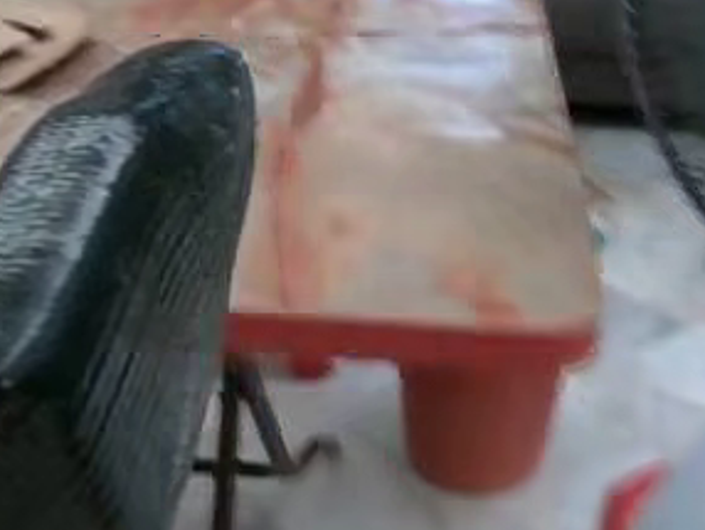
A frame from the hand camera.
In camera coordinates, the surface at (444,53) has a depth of 0.62 metres.
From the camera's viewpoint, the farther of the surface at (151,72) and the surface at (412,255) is the surface at (412,255).
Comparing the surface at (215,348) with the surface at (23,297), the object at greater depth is the surface at (215,348).
